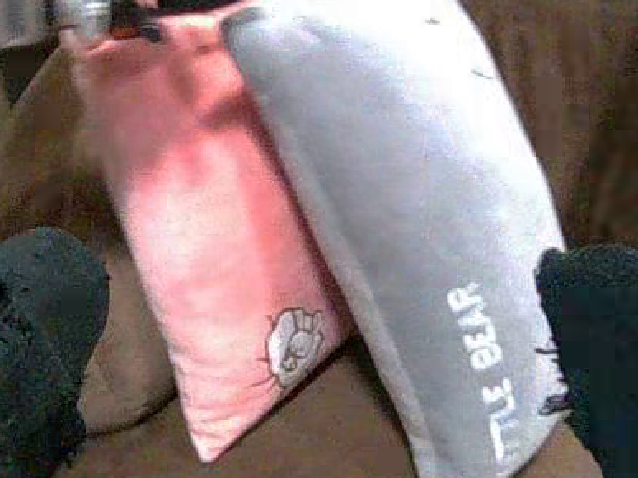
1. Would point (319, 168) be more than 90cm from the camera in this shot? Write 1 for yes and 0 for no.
0
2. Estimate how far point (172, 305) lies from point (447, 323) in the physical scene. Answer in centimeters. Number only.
21
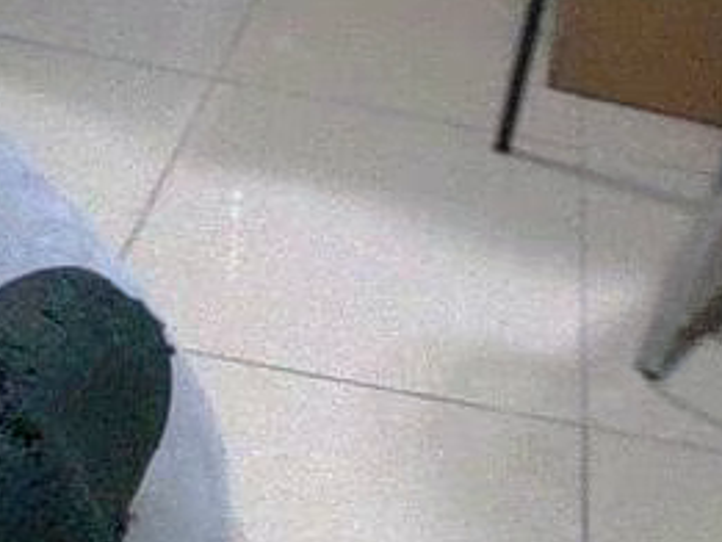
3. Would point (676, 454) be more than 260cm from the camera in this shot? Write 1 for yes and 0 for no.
0
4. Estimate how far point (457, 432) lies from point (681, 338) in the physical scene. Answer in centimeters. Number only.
32
